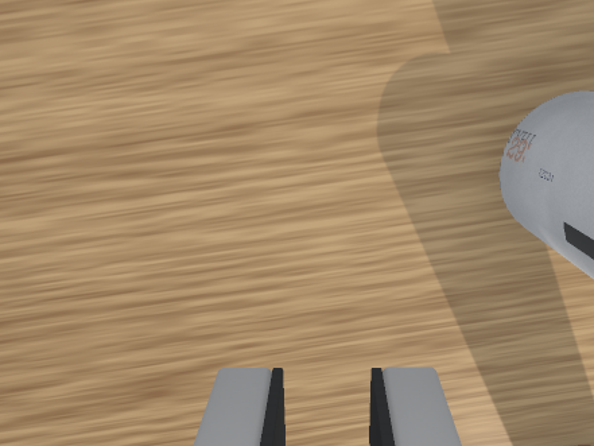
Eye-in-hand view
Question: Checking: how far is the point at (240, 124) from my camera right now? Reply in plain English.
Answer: Approximately 24.4 centimeters.

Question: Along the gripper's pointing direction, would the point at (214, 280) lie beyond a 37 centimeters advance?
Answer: no

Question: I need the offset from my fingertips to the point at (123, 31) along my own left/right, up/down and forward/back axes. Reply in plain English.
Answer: To get to the point at (123, 31): 9.0 centimeters left, 8.2 centimeters up and 15.1 centimeters forward.

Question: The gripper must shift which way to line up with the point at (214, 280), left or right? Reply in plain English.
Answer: The answer is left.

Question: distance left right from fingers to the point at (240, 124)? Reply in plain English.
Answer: Maybe 4.1 centimeters left.

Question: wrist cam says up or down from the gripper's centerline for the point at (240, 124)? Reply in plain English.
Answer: In the picture, up.

